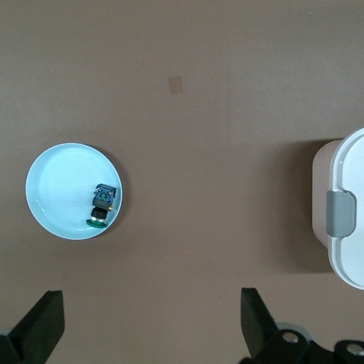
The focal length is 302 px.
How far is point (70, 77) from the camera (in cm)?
55.8
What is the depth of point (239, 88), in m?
0.546
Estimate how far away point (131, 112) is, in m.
0.561
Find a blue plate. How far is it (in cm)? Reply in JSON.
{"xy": [62, 189], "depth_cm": 58.4}
